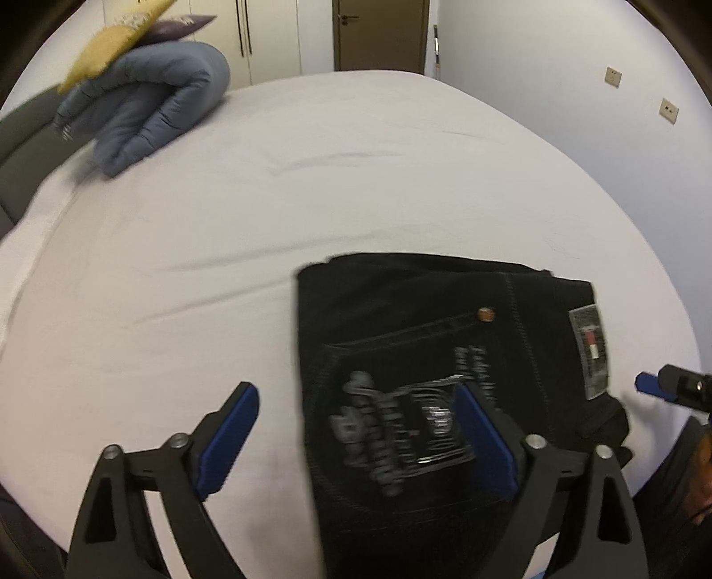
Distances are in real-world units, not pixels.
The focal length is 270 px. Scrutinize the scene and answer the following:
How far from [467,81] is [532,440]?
2749 millimetres

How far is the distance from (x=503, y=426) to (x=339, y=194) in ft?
0.965

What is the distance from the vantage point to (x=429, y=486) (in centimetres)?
12.1

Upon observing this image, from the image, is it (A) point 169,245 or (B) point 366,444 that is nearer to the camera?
(B) point 366,444

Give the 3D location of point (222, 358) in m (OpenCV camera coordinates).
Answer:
(-0.099, 0.039, 0.191)

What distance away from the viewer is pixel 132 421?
159mm

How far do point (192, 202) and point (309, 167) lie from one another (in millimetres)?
176

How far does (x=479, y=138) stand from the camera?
1.412 feet

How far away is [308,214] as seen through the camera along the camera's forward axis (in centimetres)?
28.6

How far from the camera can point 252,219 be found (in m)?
0.286

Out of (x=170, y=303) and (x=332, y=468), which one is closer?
(x=332, y=468)

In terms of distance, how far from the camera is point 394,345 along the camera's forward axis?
0.542ft

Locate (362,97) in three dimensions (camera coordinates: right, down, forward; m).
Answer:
(0.023, -0.549, 0.574)

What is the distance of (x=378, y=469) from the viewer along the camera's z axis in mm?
129

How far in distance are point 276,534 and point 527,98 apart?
2277mm

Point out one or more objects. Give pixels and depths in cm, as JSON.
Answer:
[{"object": "wide white bed", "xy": [312, 178], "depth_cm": 33.0}, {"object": "black pants", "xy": [423, 348], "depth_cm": 16.2}, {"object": "rolled blue duvet", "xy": [151, 116], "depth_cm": 45.4}]

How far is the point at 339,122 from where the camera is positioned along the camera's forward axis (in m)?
0.454

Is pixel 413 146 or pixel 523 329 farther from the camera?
pixel 413 146
